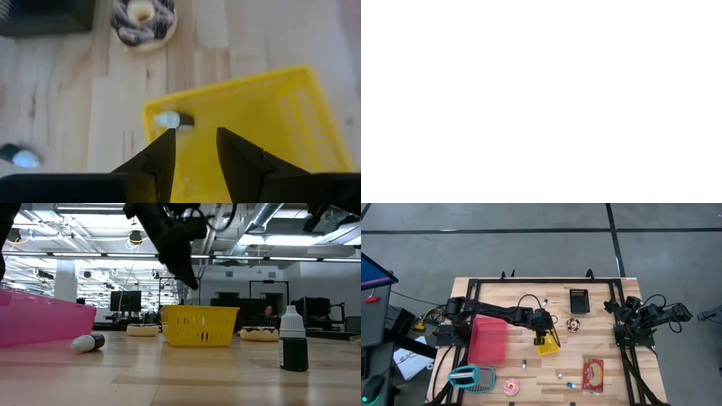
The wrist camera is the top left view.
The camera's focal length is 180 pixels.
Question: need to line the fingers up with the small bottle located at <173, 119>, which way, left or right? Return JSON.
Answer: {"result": "left"}

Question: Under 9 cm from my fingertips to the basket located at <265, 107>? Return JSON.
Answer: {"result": false}

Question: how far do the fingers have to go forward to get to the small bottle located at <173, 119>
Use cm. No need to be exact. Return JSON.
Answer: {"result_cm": 7}

